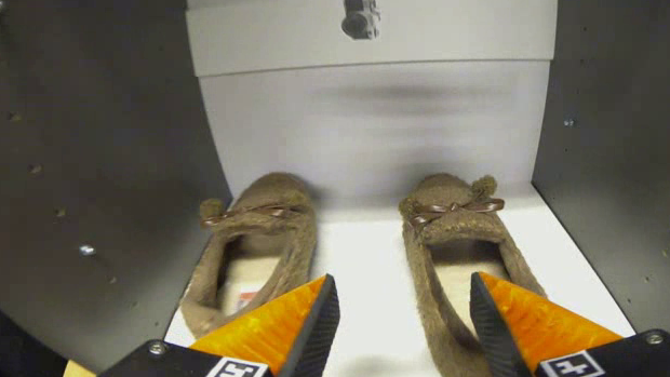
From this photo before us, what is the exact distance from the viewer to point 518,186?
1.145 feet

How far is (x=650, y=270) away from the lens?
154 mm

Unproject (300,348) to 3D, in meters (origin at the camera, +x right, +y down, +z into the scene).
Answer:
(-0.013, 0.057, 0.100)

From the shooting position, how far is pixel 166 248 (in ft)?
0.84

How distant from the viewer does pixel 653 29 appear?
0.12 m

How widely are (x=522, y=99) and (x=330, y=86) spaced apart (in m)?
0.18

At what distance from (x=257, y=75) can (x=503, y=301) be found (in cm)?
27.8

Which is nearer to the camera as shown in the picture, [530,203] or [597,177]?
[597,177]

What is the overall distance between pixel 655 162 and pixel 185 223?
13.74 inches

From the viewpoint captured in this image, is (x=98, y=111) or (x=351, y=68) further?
(x=351, y=68)

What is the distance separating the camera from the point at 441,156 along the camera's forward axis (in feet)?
1.09

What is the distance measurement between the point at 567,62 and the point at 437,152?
0.519ft

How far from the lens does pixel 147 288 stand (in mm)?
222

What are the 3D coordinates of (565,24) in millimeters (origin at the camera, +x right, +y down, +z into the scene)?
(190, -153, 218)

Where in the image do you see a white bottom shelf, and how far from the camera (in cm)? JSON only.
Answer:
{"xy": [369, 358], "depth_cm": 21.0}

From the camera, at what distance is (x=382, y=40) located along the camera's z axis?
0.880 ft

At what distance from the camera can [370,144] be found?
331 millimetres

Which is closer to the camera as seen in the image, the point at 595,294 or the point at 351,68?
the point at 595,294
